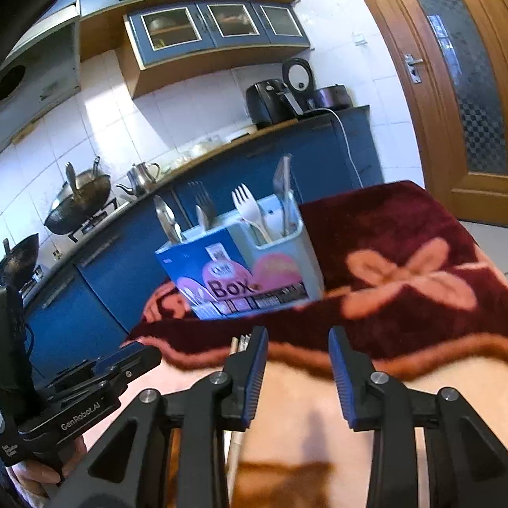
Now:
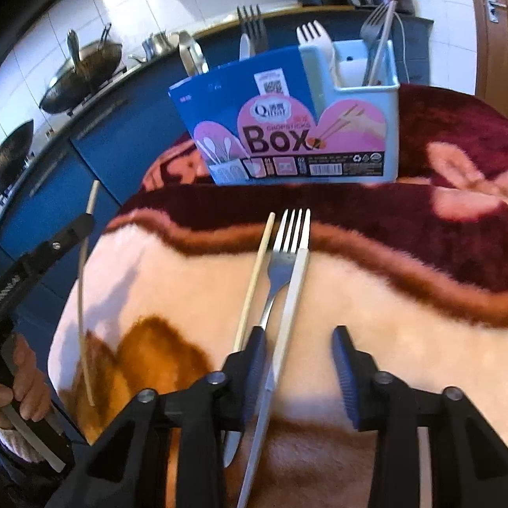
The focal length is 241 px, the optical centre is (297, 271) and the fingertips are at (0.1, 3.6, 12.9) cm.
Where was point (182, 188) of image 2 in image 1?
[175, 322]
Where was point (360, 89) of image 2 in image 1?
[273, 244]
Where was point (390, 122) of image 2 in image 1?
[301, 260]
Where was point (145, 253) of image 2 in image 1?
[157, 372]
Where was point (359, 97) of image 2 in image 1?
[274, 250]
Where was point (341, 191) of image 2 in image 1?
[280, 315]
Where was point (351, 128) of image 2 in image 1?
[274, 273]
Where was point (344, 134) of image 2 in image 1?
[271, 277]
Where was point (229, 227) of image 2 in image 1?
[209, 350]
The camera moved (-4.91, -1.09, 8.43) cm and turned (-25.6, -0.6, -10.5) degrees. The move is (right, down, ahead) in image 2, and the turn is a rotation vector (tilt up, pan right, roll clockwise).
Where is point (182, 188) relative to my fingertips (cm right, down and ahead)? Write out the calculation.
In image 1: (175, 322)
Lens distortion: too large to triangulate
Depth by eye ~ 23.5 cm
Right of the camera ~ -12.8 cm
Down from the camera ~ -9.3 cm
Offset = (right, down, depth) - fingertips = (-12.8, -9.3, 23.5) - (0.1, 3.6, 12.9) = (-12.9, -12.9, 10.6) cm
Is that point where the fingertips would close? no
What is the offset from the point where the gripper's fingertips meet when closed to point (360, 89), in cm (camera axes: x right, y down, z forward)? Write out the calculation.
In image 1: (273, 244)
Lens distortion: too large to triangulate
Depth by eye ~ 12.2 cm
Right of the camera ~ 4.2 cm
Down from the camera ~ -12.1 cm
Offset = (right, down, depth) - fingertips = (4.2, -12.1, 12.2) - (0.1, 3.6, 12.9) = (4.1, -15.7, -0.7) cm
Is that point where the fingertips would close? no
